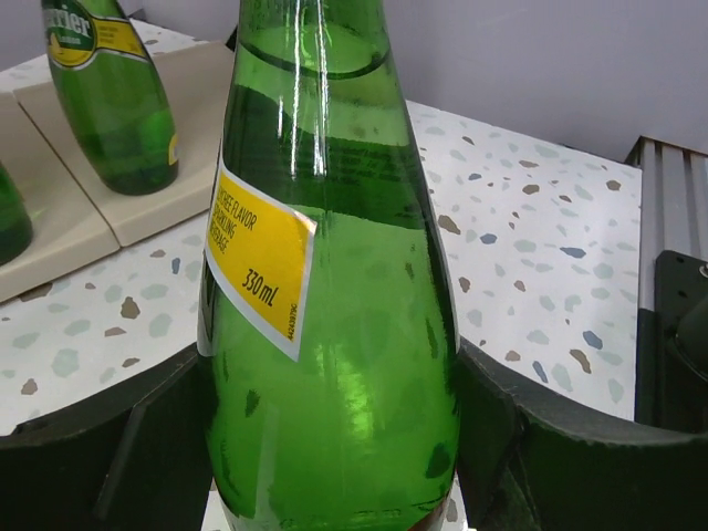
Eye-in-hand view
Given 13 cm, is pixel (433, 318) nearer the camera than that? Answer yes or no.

Yes

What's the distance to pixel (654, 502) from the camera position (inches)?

1.9 in

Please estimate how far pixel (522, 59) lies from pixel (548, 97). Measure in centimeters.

5.5 cm

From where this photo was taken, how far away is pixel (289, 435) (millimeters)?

85 mm

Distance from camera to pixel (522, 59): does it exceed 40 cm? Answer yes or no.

Yes

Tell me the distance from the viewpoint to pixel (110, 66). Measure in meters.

0.271 m

